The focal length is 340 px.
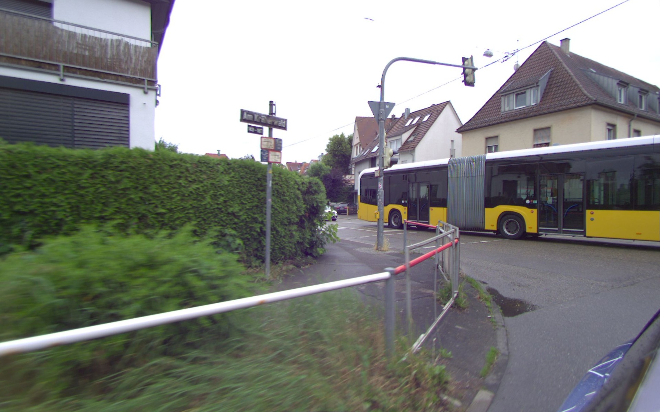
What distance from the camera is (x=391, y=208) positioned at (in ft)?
60.5

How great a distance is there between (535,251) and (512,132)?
65.1 feet

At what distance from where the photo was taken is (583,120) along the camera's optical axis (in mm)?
22052

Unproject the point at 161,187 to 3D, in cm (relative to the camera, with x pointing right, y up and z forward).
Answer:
(-234, 19, 486)

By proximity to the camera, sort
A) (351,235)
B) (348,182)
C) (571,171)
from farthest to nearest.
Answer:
(348,182), (351,235), (571,171)

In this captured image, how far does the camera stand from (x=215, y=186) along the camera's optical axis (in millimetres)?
5438

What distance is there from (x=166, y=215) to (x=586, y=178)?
12.6m

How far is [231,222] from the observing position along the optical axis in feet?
18.4

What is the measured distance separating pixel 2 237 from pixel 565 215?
16507 millimetres

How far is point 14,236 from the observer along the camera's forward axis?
405cm

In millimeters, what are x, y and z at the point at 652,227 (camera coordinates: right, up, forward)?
(9569, -706, 9973)

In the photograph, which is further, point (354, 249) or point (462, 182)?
point (462, 182)

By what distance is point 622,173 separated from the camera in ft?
40.2

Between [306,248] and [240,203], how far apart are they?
284 cm

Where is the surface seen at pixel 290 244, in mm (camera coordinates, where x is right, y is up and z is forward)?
(-703, -816, 6799)

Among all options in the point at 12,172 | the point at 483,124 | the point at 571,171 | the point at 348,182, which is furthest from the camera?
the point at 348,182

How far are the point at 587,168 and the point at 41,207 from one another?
14.0 meters

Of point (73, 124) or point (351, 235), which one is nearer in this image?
point (73, 124)

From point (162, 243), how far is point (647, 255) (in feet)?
36.7

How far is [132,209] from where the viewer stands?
463cm

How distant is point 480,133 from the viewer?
1134 inches

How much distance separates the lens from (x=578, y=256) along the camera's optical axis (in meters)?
8.79

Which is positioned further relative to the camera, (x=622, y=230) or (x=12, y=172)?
(x=622, y=230)
